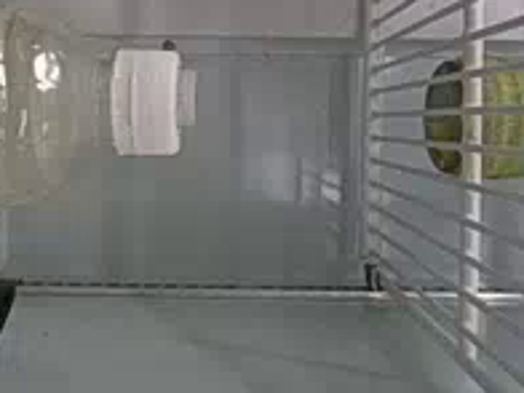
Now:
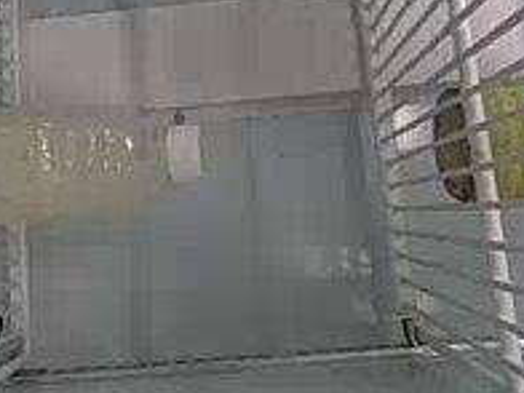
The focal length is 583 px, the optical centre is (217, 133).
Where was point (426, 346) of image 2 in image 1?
[384, 291]
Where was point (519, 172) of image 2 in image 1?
[505, 156]
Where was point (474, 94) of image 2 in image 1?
[475, 77]
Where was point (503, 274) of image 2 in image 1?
[475, 251]
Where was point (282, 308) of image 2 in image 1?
[251, 240]
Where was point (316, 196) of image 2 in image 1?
[298, 137]
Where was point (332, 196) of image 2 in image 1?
[313, 139]
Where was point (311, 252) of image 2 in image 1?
[286, 191]
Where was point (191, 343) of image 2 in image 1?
[161, 265]
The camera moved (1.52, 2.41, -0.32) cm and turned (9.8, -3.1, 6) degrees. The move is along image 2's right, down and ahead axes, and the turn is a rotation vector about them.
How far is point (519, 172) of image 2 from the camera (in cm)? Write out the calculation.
In image 1: (505, 156)
Lens distortion: small
Corrected for the turn = (505, 156) rotated by (-9.8, 3.1, -6) degrees = (557, 226)
Disparity in y = 226 - 172 = 54 px
Pixels from centre = 226 - 133 = 93 px
Depth = (focal length × move down - pixels from centre × move ahead) / disparity = (583 × 2.41 - 93 × (-0.32)) / 54 = (1405.03 - (-29.76)) / 54 = 1434.79 / 54 = 26.6 cm
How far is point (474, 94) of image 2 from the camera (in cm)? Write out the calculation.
In image 1: (475, 77)
Lens distortion: small
Corrected for the turn = (475, 77) rotated by (-9.8, 3.1, -6) degrees = (510, 148)
Disparity in y = 148 - 94 = 54 px
Pixels from centre = 148 - 133 = 15 px
Depth = (focal length × move down - pixels from centre × move ahead) / disparity = (583 × 2.41 - 15 × (-0.32)) / 54 = (1405.03 - (-4.8)) / 54 = 1409.83 / 54 = 26.1 cm
